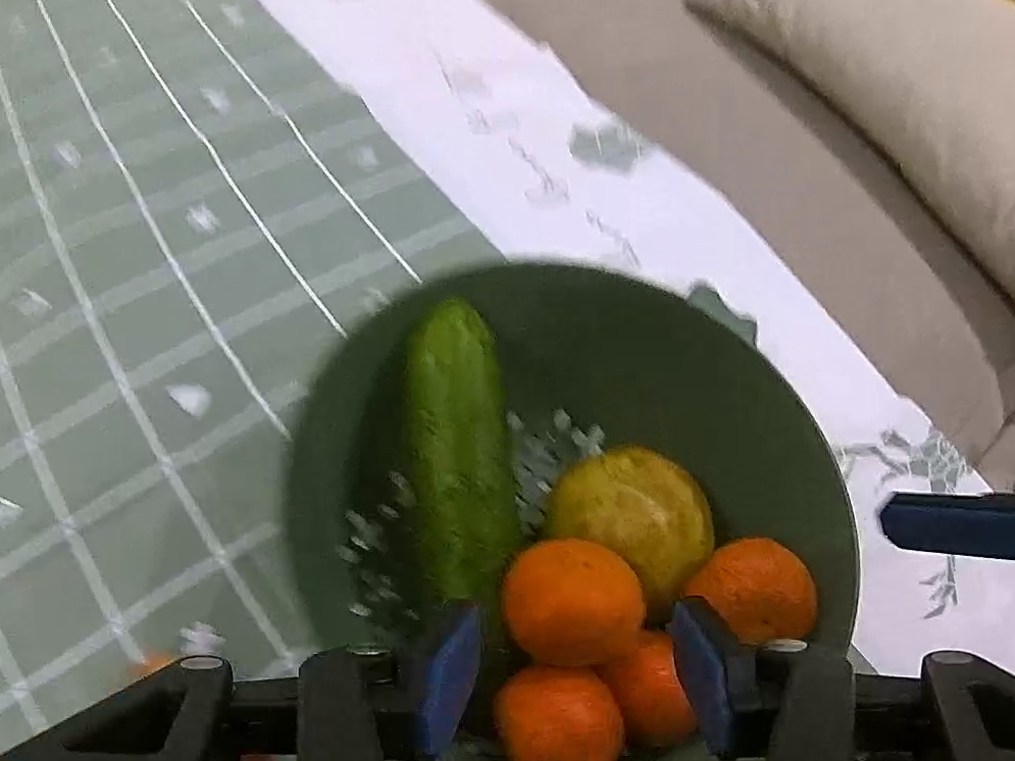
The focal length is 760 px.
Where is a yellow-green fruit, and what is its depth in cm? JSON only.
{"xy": [625, 501], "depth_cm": 26.2}
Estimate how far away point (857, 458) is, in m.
0.381
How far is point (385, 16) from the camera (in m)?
0.469
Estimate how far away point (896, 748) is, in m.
0.091
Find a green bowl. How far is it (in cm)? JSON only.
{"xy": [603, 349], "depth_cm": 30.5}
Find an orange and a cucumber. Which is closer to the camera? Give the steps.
Orange: pixel (558, 722), depth: about 21.8 cm
Cucumber: pixel (461, 455), depth: about 24.6 cm
Comparison: 21.8 < 24.6
Answer: orange
